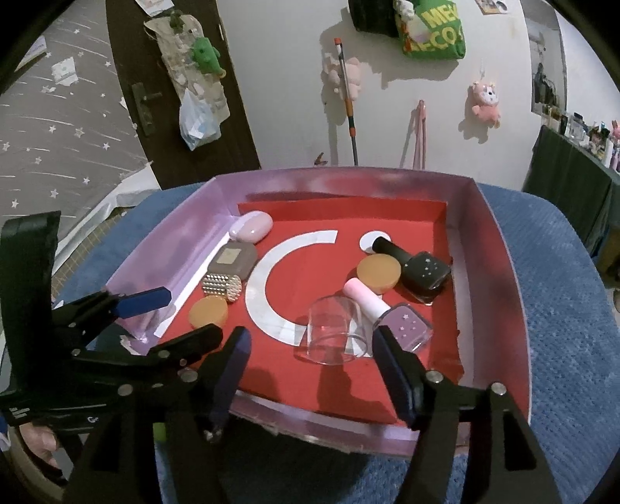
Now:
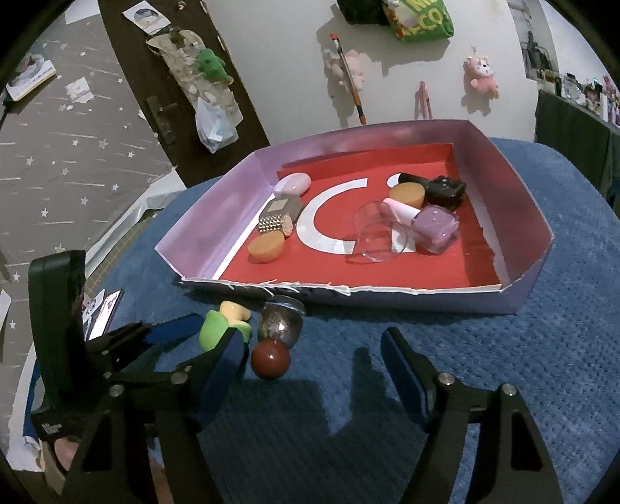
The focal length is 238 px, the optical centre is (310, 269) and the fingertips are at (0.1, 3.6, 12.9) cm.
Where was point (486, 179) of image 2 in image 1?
[477, 258]
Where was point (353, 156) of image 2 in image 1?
[327, 201]
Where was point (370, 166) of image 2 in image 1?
[344, 215]
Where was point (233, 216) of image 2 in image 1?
[188, 247]
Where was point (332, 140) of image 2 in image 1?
[307, 175]
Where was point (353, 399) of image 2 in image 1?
out of view
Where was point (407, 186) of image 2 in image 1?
[381, 261]
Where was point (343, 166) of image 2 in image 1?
[313, 210]
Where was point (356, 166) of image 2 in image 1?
[328, 213]
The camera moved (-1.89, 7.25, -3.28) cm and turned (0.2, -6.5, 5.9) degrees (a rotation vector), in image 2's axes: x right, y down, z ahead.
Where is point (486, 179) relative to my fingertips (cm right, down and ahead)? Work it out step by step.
In image 1: (477, 258)
Lens distortion: too large to triangulate
Estimated depth: about 17.4 cm
Right of the camera: about 17.3 cm
Down from the camera: about -8.8 cm
From the fingertips = (right, down, depth) - fingertips = (17.3, -8.8, 17.4) - (0.1, 3.6, 12.9) = (17.2, -12.4, 4.5) cm
Between the fingers? no
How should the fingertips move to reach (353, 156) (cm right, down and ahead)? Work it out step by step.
In image 1: (327, 201)
Lens distortion: too large to triangulate
Estimated depth: about 28.9 cm
Right of the camera: about 5.8 cm
Down from the camera: about -15.0 cm
From the fingertips = (right, down, depth) - fingertips = (5.8, -15.0, 28.9) - (0.1, 3.6, 12.9) = (5.7, -18.6, 16.0) cm
Between the fingers? no
